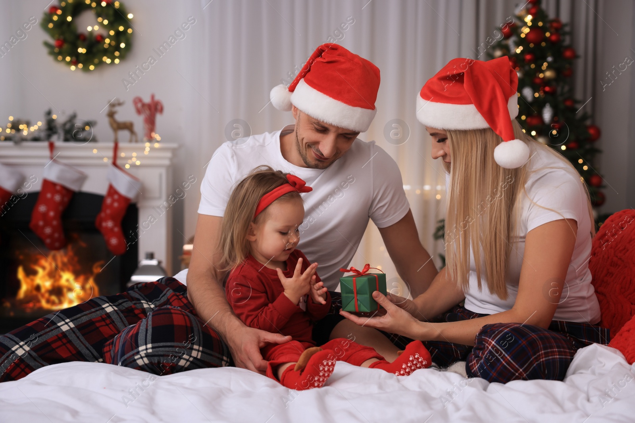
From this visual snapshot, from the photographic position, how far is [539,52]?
3.21m

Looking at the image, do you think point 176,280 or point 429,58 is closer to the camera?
point 176,280

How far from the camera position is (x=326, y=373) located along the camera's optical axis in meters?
1.06

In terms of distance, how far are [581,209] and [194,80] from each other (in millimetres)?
2842

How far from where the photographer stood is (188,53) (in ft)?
11.6

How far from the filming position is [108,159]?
126 inches

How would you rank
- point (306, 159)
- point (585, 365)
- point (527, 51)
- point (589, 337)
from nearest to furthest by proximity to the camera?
1. point (585, 365)
2. point (589, 337)
3. point (306, 159)
4. point (527, 51)

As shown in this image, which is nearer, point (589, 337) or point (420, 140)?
point (589, 337)

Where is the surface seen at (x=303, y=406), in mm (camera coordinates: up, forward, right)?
(-349, 908, -24)

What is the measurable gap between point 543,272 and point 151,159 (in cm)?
262

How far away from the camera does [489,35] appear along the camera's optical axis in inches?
144

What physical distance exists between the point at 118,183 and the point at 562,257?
8.69 feet

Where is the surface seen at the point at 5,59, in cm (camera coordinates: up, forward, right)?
(105, 351, -215)

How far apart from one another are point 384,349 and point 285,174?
1.98ft

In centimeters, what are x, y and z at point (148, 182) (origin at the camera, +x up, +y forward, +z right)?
(18, 324, -108)

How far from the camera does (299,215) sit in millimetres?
1459

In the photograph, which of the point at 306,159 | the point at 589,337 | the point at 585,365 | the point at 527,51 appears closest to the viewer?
the point at 585,365

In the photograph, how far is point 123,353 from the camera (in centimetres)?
121

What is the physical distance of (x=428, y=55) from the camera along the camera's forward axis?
353 cm

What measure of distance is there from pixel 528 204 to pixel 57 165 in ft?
9.16

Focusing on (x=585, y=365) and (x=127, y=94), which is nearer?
(x=585, y=365)

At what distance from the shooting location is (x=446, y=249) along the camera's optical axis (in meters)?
1.48

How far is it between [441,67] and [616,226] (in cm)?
232
